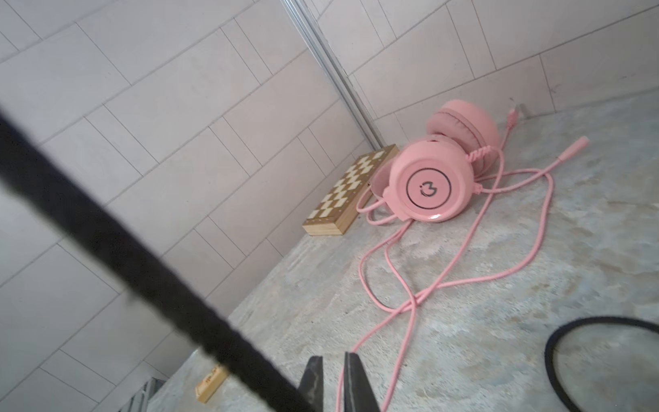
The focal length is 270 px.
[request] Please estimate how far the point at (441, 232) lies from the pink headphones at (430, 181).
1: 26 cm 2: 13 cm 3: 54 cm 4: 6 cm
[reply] 4
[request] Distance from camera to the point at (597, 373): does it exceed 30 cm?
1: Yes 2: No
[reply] 2
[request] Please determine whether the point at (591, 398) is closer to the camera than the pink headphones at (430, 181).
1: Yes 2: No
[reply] 1
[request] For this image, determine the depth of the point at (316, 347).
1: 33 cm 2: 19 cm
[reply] 1
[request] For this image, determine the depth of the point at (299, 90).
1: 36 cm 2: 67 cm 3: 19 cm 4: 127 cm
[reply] 2
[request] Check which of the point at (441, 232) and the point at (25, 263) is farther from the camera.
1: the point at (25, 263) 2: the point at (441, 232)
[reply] 1
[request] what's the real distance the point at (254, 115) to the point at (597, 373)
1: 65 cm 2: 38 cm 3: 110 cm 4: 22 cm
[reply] 1
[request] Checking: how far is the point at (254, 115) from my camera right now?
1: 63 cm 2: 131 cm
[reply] 1
